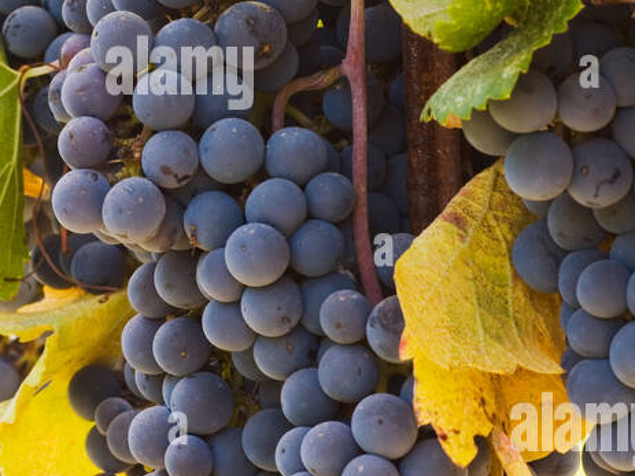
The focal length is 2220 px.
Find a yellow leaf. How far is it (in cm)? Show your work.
Position in the image: (477, 318)
Edges: (471, 183), (475, 454)
Apparent span = √((475 − 471)² + (454 − 183)²) = 271 px
Actual span ≈ 5.9 cm
Distance from the camera = focal length × actual span ÷ apparent span = 2220 × 5.9 ÷ 271 = 48.3 cm
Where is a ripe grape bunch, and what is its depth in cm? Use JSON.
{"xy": [233, 290], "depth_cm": 49.0}
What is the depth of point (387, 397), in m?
0.482
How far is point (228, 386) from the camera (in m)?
0.511
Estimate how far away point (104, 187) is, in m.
0.503
